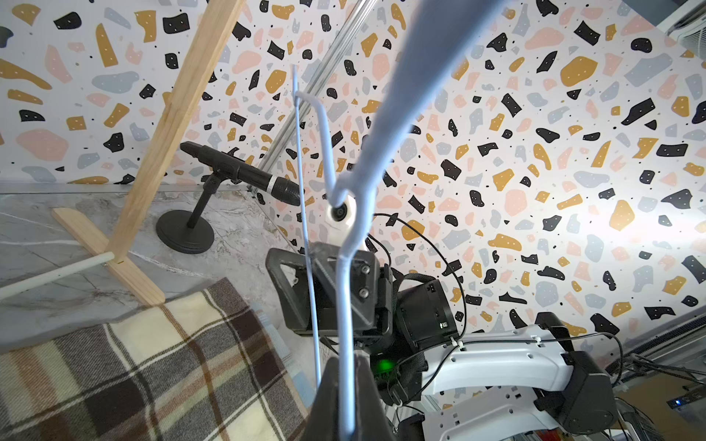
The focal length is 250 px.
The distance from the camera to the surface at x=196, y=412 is 335 mm.
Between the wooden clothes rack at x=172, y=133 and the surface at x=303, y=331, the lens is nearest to the surface at x=303, y=331.
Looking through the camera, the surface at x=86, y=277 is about 376 mm away.
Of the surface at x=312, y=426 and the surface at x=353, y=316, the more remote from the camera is the surface at x=353, y=316.
